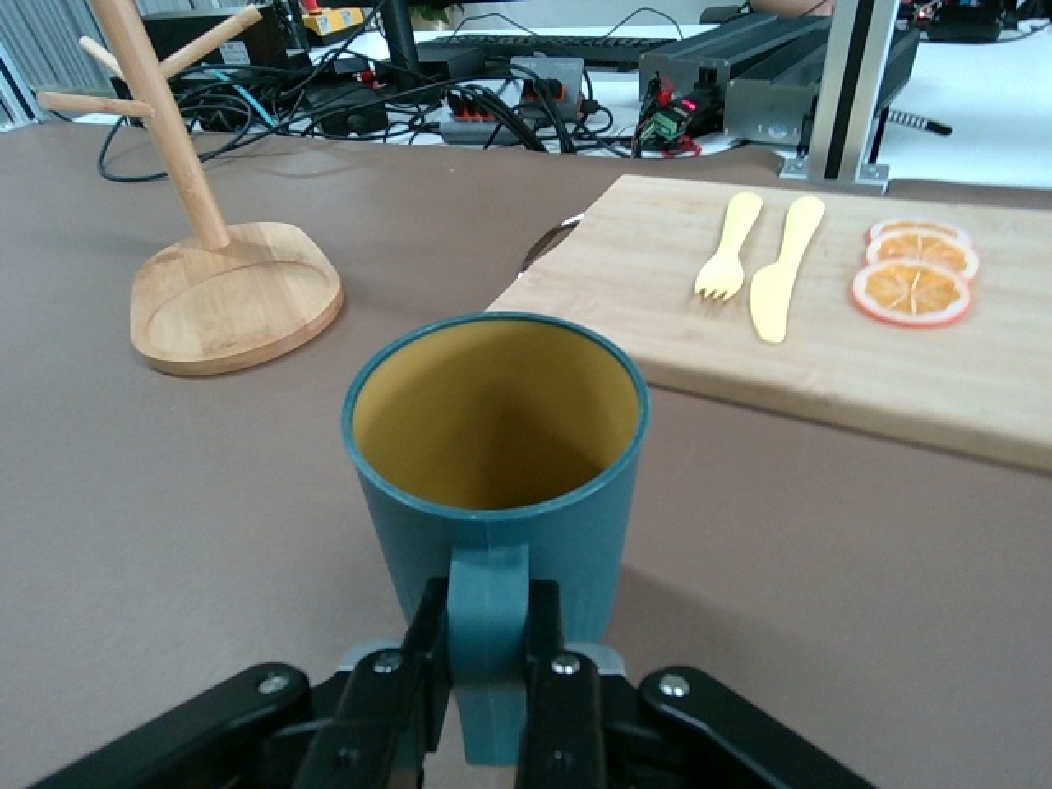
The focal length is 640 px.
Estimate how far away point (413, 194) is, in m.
0.583
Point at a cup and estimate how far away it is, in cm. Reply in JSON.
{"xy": [495, 426], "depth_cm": 21.4}
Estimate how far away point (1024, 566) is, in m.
0.232
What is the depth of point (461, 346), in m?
0.197
